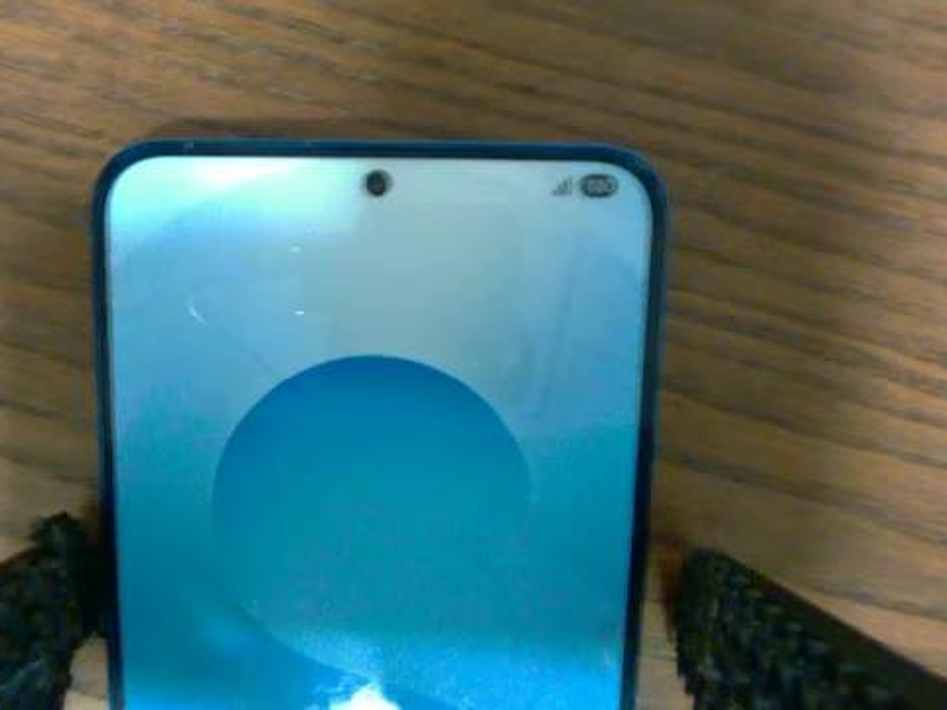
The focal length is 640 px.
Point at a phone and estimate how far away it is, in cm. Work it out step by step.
Pixel: (379, 302)
Edge pixels: (101, 425), (654, 425)
Size in the image = 654 - 101 = 553 px
Actual size ≈ 7.5 cm
Depth = focal length · actual size / size in the image = 640 · 7.5 / 553 = 8.7 cm
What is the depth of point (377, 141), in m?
0.091
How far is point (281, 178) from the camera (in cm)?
8.2
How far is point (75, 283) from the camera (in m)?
0.093
